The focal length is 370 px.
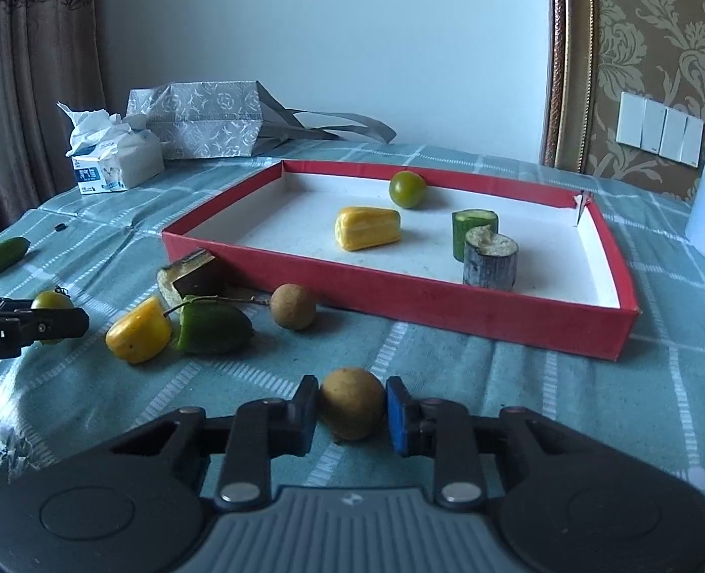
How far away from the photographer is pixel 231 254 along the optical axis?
0.747 feet

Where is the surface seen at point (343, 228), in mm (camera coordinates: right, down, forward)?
(-7, -41, 268)

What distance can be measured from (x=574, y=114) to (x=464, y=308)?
51.1 cm

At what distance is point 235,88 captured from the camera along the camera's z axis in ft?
1.557

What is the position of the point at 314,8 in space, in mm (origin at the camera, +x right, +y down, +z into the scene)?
(-77, -576, 622)

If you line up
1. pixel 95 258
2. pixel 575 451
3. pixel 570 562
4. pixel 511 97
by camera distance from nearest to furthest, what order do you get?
pixel 570 562 → pixel 575 451 → pixel 95 258 → pixel 511 97

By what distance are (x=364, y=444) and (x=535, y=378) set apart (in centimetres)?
9.4

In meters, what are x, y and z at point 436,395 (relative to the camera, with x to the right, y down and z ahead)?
(0.040, 0.051, 0.170)

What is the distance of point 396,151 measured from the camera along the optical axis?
528mm

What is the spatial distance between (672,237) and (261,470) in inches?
18.13

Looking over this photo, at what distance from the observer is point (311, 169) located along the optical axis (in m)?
0.386

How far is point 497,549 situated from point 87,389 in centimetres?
21.5

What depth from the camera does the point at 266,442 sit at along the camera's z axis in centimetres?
7.3

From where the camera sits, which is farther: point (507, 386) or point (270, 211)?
point (270, 211)

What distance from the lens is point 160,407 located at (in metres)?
0.163

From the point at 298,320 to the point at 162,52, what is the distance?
3.343 ft

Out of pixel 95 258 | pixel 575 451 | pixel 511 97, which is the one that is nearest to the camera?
pixel 575 451

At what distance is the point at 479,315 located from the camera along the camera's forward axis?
189 mm

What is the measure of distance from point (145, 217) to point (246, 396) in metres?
0.295

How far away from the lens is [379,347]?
199 millimetres

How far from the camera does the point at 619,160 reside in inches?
19.45

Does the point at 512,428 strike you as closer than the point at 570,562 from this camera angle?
No

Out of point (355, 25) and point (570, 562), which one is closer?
point (570, 562)
